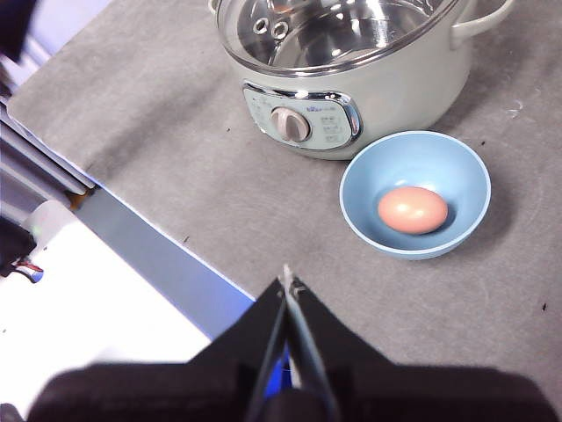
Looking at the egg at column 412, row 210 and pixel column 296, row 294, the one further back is the egg at column 412, row 210.
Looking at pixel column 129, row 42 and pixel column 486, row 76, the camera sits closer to pixel column 486, row 76.
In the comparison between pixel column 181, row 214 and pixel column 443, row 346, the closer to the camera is pixel column 443, row 346.
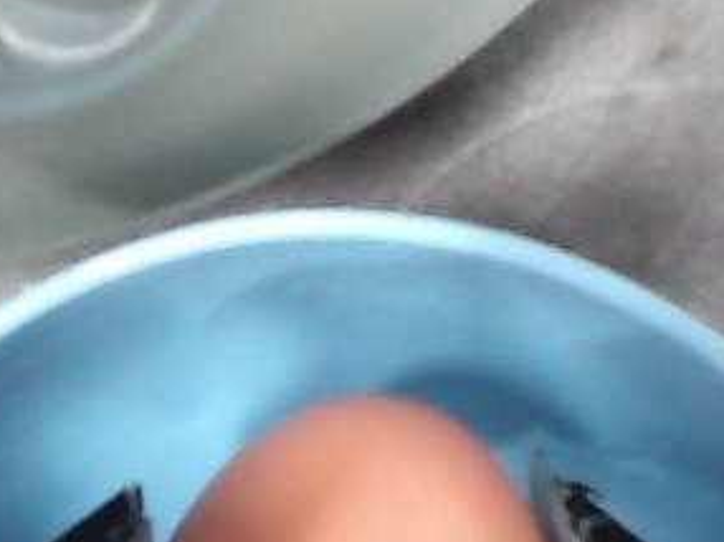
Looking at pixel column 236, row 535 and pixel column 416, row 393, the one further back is pixel column 416, row 393.
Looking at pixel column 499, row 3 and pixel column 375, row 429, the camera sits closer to pixel column 375, row 429.
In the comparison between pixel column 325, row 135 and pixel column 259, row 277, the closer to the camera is pixel column 259, row 277.
